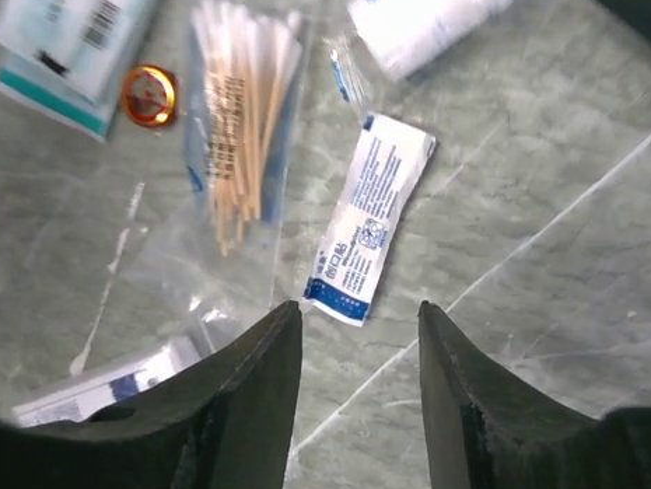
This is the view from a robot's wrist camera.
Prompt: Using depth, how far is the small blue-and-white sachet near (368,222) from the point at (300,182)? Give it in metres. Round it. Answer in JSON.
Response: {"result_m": 0.04}

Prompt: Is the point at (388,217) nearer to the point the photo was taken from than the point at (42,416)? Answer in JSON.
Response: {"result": true}

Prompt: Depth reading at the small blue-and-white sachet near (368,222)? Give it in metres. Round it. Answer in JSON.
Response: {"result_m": 0.22}

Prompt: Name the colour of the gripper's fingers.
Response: The gripper's fingers are black.

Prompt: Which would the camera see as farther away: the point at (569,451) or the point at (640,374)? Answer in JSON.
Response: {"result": "point at (640,374)"}

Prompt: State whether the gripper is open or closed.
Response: The gripper is open.

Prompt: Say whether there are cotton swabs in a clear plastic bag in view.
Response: Yes, there are.

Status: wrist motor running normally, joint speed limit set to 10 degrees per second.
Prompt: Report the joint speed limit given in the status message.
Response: The joint speed limit is 10 degrees per second.

